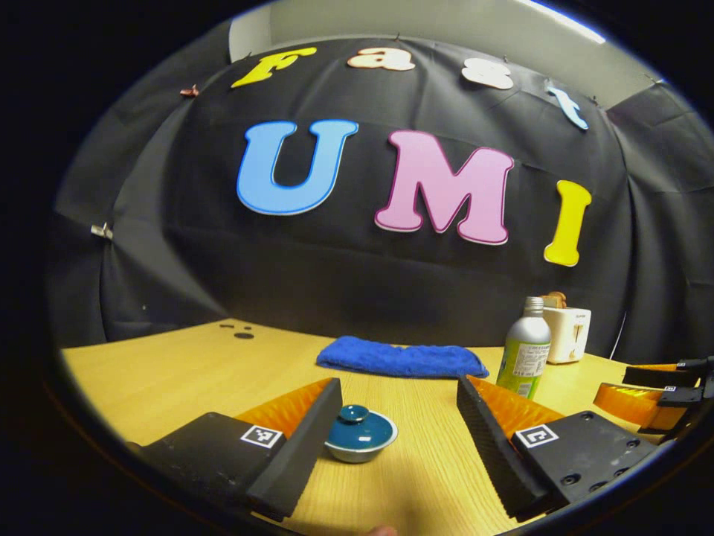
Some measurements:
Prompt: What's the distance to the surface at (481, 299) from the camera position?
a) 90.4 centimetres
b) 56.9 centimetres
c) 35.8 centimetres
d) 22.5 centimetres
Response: b

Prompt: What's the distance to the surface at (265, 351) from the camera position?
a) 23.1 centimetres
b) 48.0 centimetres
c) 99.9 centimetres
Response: b

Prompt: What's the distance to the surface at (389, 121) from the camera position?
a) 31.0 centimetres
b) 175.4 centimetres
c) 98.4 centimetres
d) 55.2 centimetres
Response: d

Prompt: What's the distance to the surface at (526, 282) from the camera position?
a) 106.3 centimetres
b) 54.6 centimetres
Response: b

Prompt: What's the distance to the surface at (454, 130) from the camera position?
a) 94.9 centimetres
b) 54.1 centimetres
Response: b

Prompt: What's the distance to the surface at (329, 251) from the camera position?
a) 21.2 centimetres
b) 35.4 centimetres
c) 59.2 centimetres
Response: c

